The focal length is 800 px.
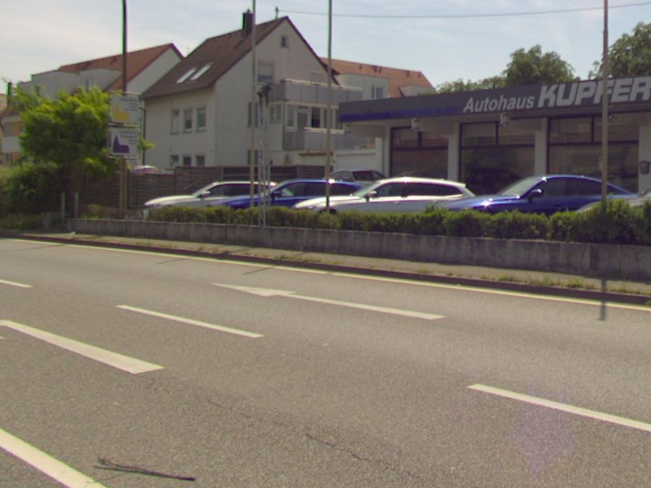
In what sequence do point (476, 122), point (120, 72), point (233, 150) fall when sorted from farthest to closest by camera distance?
1. point (120, 72)
2. point (233, 150)
3. point (476, 122)

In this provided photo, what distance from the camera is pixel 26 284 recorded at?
44.3ft

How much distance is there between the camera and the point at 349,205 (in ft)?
62.2

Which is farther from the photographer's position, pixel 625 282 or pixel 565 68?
pixel 565 68

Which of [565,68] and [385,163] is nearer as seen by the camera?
[385,163]

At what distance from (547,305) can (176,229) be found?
43.6 feet

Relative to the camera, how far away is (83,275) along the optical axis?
14.7m

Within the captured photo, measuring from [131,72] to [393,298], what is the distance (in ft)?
209

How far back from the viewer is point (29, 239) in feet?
80.3

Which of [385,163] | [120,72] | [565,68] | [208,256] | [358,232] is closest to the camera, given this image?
[358,232]

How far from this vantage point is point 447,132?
29106 mm

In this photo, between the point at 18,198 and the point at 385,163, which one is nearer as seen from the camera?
the point at 18,198

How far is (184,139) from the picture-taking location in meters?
52.2

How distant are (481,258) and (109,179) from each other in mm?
18655

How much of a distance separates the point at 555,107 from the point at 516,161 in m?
15.3

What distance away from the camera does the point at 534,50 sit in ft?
181

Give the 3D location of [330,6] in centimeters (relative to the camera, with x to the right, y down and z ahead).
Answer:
(11, -495, 1712)

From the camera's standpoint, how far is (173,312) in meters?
10.2

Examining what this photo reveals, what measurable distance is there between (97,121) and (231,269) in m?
13.8

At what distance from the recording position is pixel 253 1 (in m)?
19.5

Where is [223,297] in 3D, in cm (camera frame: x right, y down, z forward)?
(-129, 67, 1114)

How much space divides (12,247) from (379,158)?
1424cm

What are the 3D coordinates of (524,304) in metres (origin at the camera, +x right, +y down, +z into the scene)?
(2.35, 0.72, 9.40)
